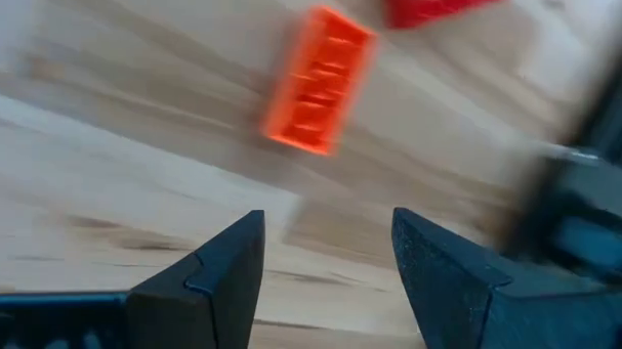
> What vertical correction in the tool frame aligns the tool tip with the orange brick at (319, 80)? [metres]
up: 0.038
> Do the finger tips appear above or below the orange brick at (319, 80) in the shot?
below
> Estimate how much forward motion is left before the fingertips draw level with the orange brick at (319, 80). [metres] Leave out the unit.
0.070
